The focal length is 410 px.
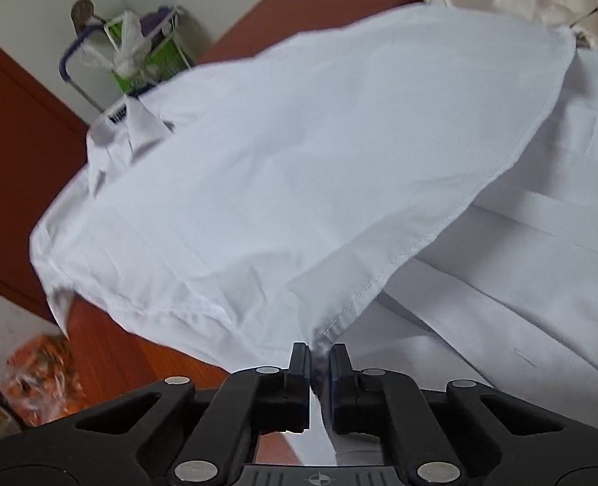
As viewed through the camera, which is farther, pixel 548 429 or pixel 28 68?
pixel 28 68

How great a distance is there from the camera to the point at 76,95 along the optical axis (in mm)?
1563

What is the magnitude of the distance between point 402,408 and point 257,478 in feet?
0.112

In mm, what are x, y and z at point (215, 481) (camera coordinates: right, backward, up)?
(-13, -54, -36)

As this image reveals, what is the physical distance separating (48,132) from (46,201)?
32.4 centimetres

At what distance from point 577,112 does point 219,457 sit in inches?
8.53

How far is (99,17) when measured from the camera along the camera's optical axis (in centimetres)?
140.4

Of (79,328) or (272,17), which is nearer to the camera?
(79,328)

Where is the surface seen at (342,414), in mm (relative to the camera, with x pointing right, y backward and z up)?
(10, -89, -39)

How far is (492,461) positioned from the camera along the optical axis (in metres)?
0.058

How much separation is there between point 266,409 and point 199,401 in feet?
0.051

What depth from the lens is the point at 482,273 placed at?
0.591 feet

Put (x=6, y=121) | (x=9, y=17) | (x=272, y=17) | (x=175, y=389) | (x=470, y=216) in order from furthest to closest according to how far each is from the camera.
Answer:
(x=6, y=121) > (x=9, y=17) > (x=272, y=17) > (x=470, y=216) > (x=175, y=389)

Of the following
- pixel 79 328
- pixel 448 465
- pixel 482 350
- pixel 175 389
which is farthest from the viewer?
pixel 79 328

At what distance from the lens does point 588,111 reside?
0.545ft

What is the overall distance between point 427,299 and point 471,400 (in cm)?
11.0

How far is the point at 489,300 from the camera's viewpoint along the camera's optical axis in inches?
6.73

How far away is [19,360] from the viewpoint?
1653mm

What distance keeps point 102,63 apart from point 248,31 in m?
0.855

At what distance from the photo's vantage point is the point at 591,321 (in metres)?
0.140

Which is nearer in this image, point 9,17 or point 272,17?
point 272,17

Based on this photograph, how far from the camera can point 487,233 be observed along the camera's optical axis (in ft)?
0.612

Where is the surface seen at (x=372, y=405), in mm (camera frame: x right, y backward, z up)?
(16, -88, -37)
